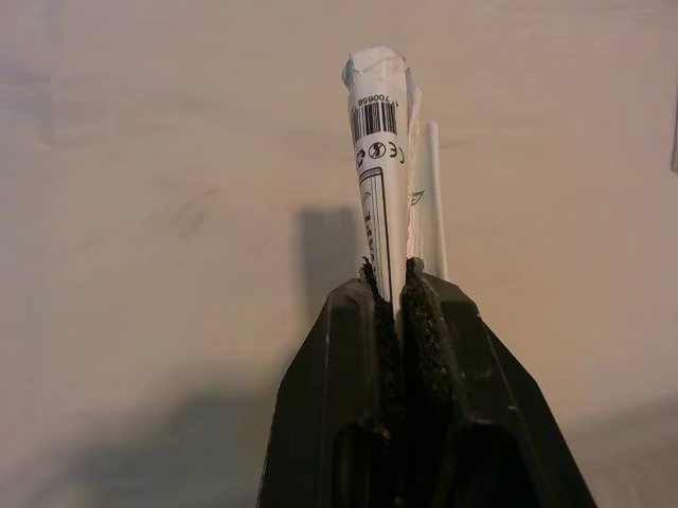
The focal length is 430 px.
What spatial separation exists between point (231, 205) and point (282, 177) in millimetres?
21

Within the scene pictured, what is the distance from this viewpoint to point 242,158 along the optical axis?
0.159m

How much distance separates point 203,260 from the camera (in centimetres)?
14.0

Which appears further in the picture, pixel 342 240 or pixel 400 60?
pixel 342 240

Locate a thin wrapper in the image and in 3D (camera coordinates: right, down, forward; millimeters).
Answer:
(380, 170), at (10, -18, 97)

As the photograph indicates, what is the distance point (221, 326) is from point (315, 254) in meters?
0.038

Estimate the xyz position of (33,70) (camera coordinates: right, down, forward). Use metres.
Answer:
(-0.123, -0.072, 0.172)

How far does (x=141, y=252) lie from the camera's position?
0.139 meters

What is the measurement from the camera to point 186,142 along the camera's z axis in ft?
0.528

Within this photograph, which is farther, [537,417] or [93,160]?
[93,160]

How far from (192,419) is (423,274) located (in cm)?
7.5

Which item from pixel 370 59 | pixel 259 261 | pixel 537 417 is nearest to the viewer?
pixel 537 417

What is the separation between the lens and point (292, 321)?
13.3cm

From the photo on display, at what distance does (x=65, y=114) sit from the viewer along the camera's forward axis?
0.162 meters

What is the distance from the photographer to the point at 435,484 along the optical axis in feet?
0.208

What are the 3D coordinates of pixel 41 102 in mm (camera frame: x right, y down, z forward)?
(-115, -57, 164)

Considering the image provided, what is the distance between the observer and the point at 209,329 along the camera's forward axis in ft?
0.423
